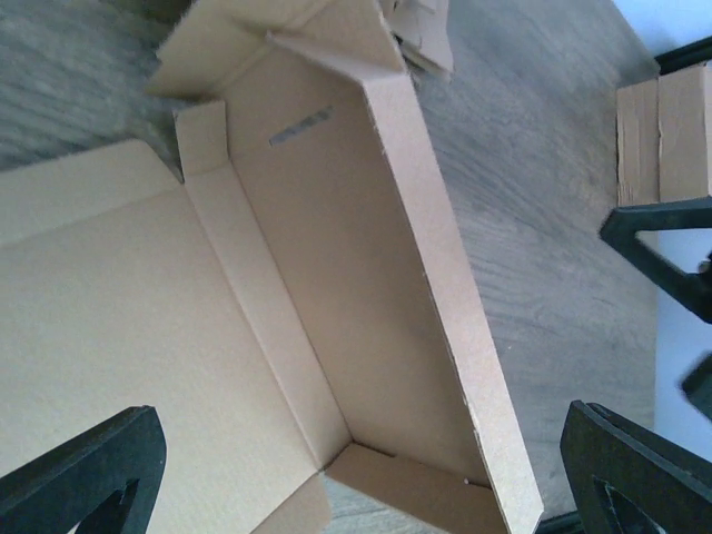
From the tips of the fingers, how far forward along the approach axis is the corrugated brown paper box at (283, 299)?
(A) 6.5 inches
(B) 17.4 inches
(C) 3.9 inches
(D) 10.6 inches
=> (A) 6.5 inches
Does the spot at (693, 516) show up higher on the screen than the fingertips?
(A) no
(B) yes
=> (A) no
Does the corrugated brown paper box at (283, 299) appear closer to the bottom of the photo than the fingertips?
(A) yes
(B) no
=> (B) no
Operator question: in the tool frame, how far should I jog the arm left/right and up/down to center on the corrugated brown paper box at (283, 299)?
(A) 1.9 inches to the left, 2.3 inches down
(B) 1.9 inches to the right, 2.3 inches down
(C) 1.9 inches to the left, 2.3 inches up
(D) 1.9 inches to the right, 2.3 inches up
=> (A) 1.9 inches to the left, 2.3 inches down
